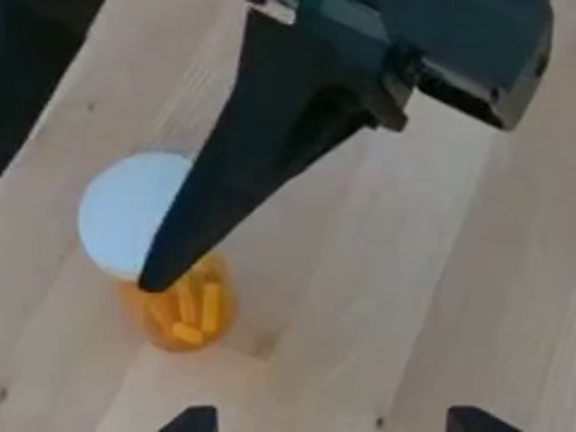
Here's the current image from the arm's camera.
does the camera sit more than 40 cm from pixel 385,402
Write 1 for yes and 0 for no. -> 0
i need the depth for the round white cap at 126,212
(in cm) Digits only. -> 23.9
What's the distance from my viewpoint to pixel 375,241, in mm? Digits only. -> 306
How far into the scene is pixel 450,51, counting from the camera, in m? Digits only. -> 0.152
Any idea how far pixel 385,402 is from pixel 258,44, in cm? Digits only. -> 14.5
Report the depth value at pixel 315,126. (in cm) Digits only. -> 20.0
